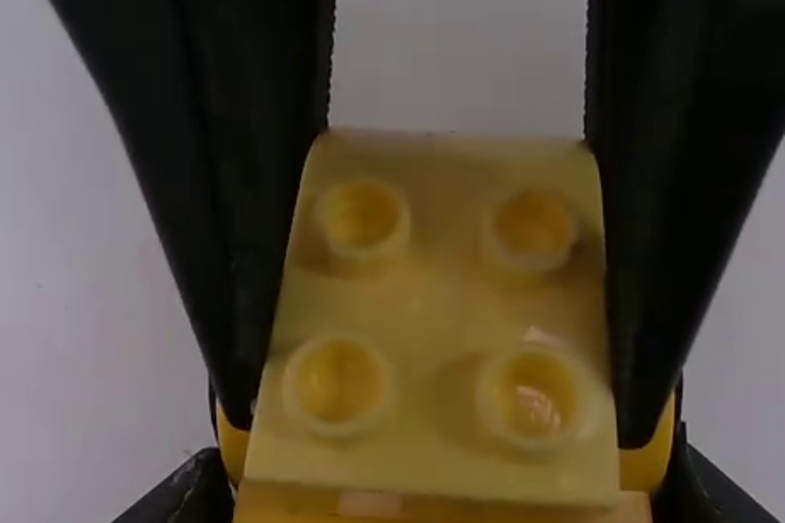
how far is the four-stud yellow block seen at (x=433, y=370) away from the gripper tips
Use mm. Measured from the fingertips, the four-stud yellow block seen at (x=433, y=370) is 38 millimeters away.
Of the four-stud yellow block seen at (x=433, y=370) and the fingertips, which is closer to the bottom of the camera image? The fingertips are nearer the bottom of the camera image than the four-stud yellow block seen at (x=433, y=370).
